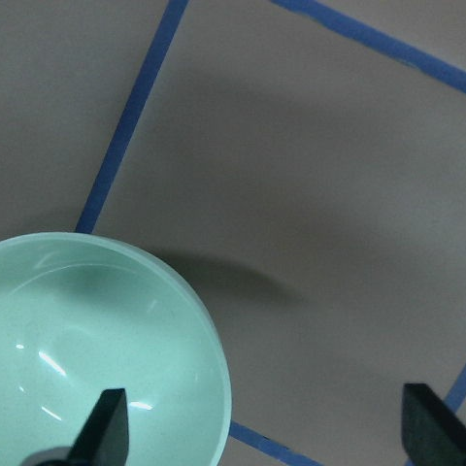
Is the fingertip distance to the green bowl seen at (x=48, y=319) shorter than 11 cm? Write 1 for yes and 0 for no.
0
